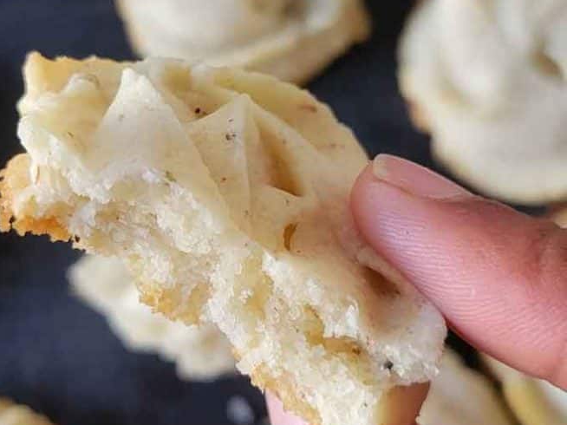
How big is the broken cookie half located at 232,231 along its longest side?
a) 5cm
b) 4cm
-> a
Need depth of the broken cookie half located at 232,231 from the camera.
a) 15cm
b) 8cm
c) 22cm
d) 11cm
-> a
